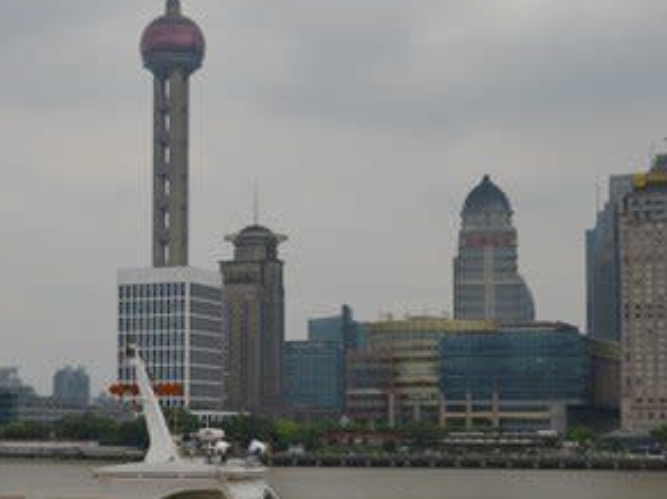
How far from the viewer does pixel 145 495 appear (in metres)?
16.9

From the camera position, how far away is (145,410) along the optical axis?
61.4 ft

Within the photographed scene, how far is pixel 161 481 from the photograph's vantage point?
55.7 ft

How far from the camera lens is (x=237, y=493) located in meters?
16.9

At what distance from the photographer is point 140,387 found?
18971mm

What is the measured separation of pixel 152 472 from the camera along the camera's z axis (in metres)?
17.0
